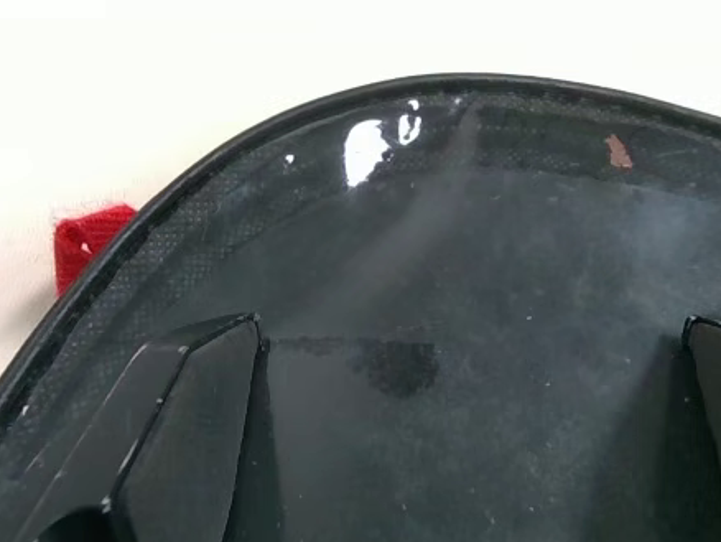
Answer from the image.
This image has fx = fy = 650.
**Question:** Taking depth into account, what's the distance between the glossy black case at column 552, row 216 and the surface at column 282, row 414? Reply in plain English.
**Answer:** approx 58 mm

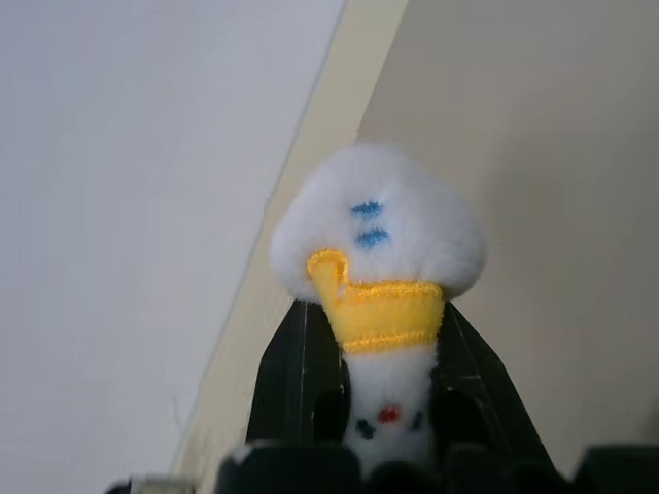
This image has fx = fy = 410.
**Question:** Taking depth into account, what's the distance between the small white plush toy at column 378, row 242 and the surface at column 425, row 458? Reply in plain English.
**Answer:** approx 34 mm

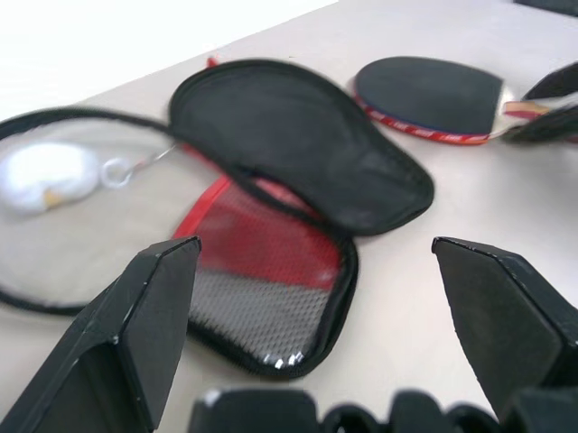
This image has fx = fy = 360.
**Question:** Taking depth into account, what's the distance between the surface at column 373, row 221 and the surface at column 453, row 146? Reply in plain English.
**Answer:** approx 134 mm

